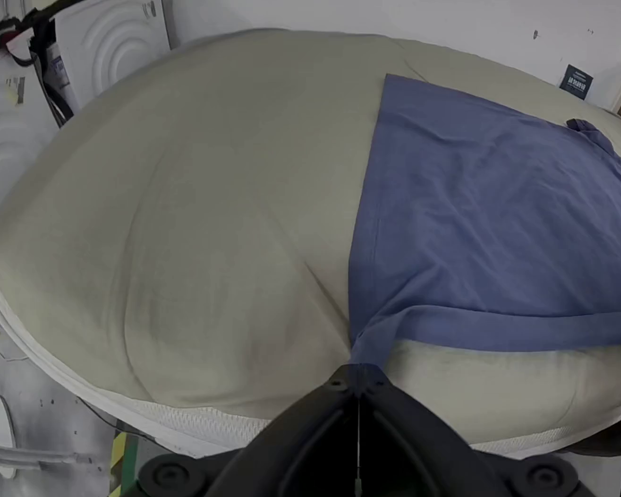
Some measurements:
I want to know how far the surface at (x=309, y=62) is from the camera. I need it in millimeters.
around 496 mm
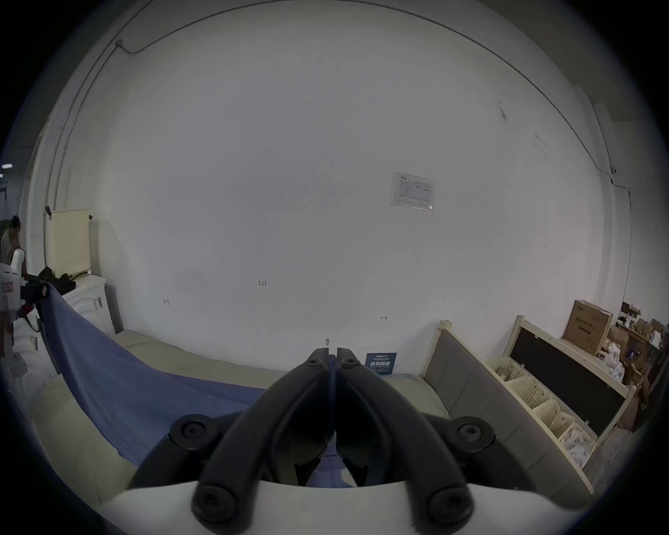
I want to know how far the surface at (x=240, y=315) is from the camera. I need it in millimeters.
around 914 mm
